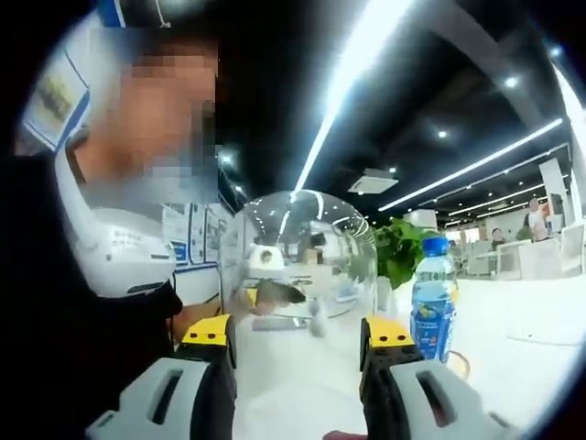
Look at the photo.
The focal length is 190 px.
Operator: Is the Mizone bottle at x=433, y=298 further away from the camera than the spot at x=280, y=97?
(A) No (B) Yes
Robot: A
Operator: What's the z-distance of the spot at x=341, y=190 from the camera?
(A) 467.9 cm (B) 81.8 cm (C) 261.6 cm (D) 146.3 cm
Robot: A
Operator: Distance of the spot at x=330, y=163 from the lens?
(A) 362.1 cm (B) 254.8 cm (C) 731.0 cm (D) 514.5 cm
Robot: A
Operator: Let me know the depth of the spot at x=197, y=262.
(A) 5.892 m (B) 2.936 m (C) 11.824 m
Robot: B
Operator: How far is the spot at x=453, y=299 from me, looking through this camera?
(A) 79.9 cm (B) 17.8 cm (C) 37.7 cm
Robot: B
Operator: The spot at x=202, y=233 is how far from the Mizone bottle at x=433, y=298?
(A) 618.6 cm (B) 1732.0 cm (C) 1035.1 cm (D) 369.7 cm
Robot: D
